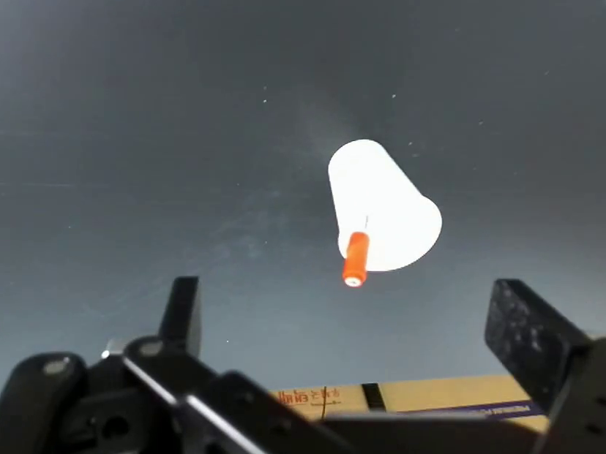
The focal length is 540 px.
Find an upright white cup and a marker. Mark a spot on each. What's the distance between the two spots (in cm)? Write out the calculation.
Upright white cup: at (383, 201), depth: about 46.7 cm
Marker: at (356, 258), depth: about 46.5 cm
Difference in the image plane: about 5.5 cm
Depth difference = 46.7 - 46.5 = 0.2 cm
Total distance = sqrt(difference in the image plane^2 + depth difference^2) = sqrt(5.5^2 + 0.2^2) = 5.5 cm
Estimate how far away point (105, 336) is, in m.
0.689
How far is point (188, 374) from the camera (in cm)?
10.5
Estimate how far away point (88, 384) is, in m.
0.111
